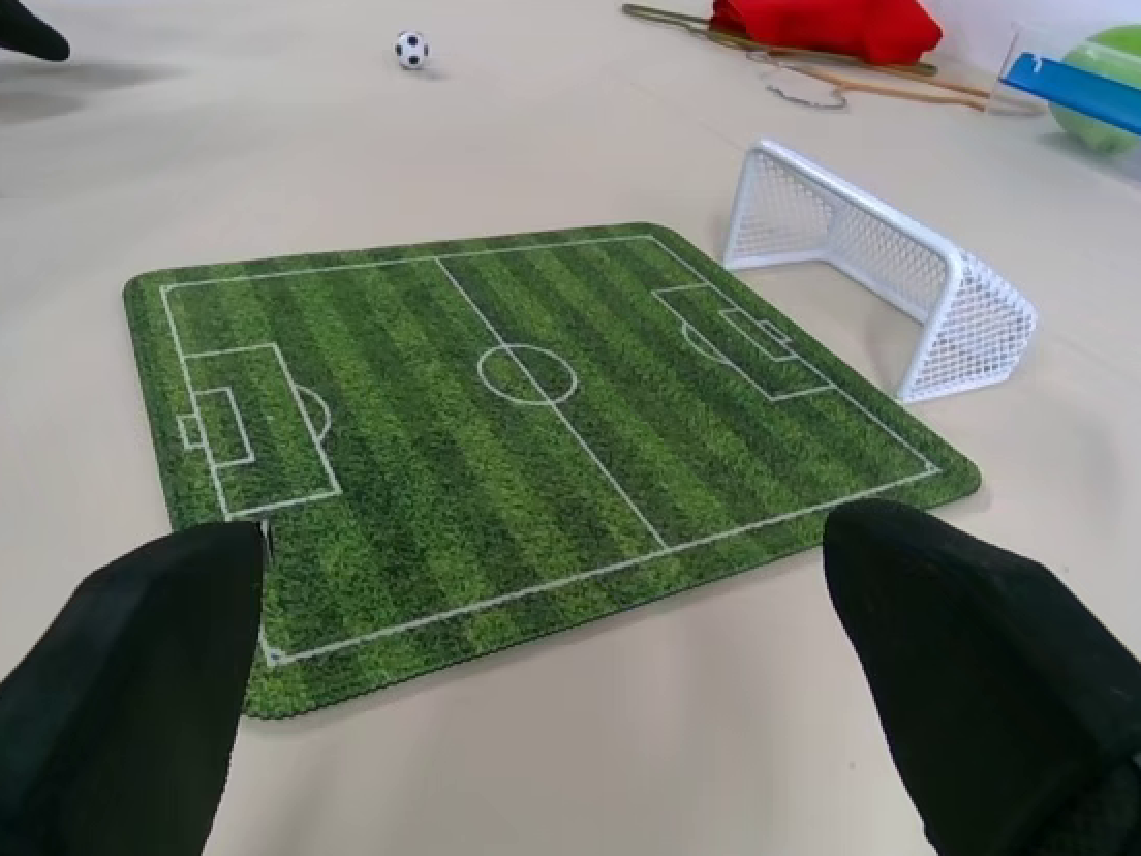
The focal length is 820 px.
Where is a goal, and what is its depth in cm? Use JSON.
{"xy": [951, 292], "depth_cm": 24.9}
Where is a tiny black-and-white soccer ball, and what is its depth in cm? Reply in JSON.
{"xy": [410, 46], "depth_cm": 51.9}
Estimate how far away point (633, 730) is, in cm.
16.9
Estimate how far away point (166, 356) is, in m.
0.25
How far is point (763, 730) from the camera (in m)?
0.17
